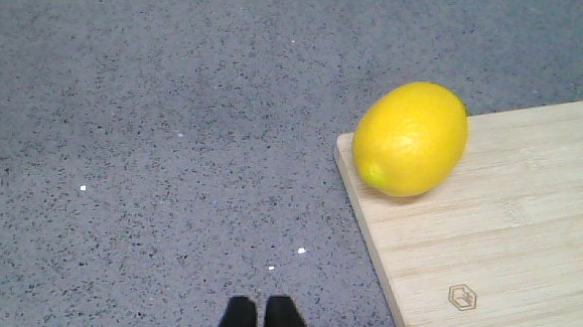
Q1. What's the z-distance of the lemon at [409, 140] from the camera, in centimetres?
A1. Approximately 29.8 cm.

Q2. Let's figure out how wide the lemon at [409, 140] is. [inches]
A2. 2.5 in wide.

